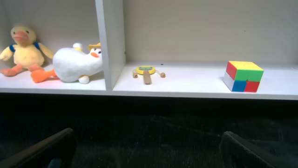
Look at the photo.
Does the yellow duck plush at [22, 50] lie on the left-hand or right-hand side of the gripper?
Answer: Left.
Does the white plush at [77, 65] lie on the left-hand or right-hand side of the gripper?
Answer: Left.
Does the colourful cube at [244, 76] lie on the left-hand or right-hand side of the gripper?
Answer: Right.
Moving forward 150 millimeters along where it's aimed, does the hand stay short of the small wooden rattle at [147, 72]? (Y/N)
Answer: Y.
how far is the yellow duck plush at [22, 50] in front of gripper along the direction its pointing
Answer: 29.6 centimeters.
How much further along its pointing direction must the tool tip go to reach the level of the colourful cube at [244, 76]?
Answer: 20.1 centimeters.
